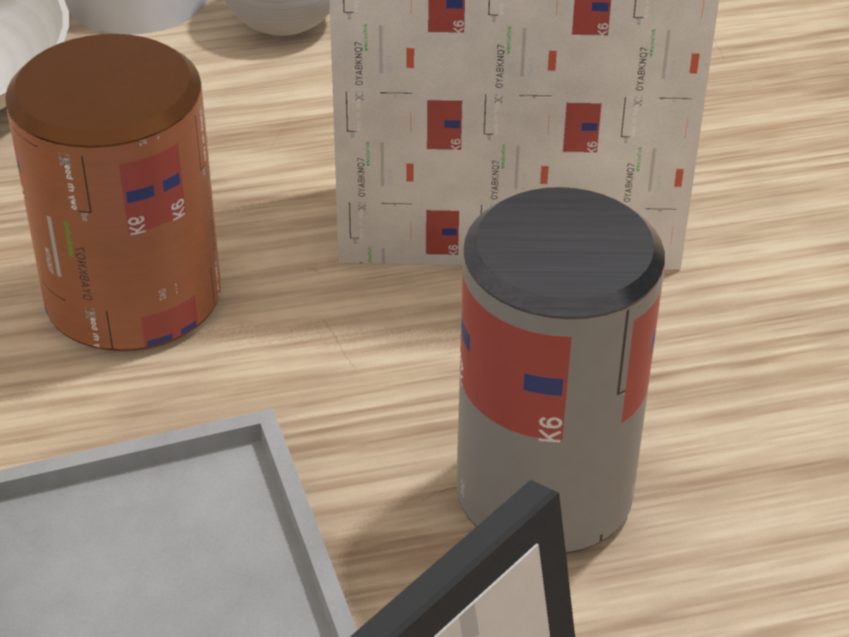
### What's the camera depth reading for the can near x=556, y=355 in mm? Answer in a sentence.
It's roughly 530 mm from the lens.

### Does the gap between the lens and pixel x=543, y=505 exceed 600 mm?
no

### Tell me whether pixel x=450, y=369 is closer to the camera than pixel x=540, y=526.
no

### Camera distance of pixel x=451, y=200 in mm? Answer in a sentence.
Pixel x=451, y=200 sits about 697 mm away.

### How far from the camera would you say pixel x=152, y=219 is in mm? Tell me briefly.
635 mm or so.

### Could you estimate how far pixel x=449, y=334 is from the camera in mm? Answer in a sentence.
It's 688 mm away.

